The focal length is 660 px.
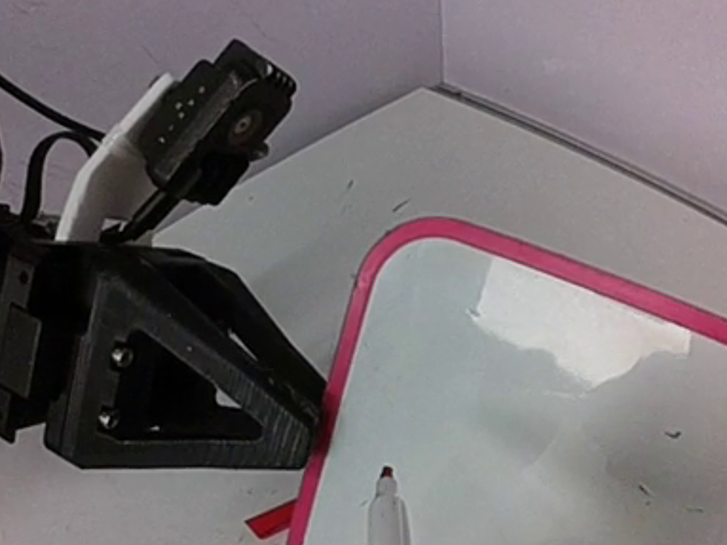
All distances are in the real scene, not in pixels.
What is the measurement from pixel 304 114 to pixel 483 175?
21.3 centimetres

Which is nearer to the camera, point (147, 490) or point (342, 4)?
point (147, 490)

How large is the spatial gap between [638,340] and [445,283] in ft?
0.18

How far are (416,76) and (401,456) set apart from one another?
2.193ft

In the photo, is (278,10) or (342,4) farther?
(342,4)

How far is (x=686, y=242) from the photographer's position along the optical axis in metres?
0.53

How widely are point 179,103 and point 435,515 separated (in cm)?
15.1

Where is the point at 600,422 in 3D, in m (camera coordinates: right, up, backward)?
(0.062, -0.039, -0.160)

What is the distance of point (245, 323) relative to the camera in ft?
0.73

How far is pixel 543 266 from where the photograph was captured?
6.54 inches

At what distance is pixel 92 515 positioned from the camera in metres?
0.39

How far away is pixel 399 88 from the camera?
2.534ft

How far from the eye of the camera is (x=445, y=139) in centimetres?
68.1

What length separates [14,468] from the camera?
42.5 centimetres

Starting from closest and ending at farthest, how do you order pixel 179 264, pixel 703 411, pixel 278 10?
pixel 703 411 < pixel 179 264 < pixel 278 10

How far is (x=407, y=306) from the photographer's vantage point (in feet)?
0.61

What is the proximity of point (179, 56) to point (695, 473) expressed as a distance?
550 millimetres

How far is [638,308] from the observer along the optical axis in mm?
154

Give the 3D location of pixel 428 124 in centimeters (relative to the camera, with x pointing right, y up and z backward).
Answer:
(7.0, 16.5, -71.2)

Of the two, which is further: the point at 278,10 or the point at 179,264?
the point at 278,10

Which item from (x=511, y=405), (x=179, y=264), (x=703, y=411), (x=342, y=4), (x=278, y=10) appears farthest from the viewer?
(x=342, y=4)

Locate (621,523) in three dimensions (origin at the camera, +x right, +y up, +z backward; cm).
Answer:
(7.0, -6.7, -15.8)

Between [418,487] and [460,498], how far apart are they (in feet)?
0.04
